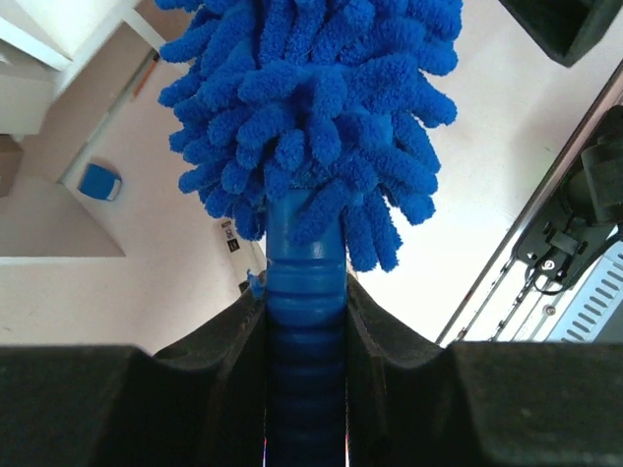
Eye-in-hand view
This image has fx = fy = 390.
Query: Which is farther out, the point at (x=61, y=35) or the small blue cube near (x=98, y=181)?
Result: small blue cube near (x=98, y=181)
Query: Find out if the point at (x=196, y=336) is farther than 30 mm from the camera
Yes or no?
Result: yes
Query: How much distance separates the camera from the point at (x=553, y=221) in mm?
Result: 424
Query: Can you tell how far the point at (x=537, y=168) is from the camera in mm?
Result: 439
Query: Between the point at (x=553, y=221) and the point at (x=460, y=293), what's the distance in mm?
Result: 128
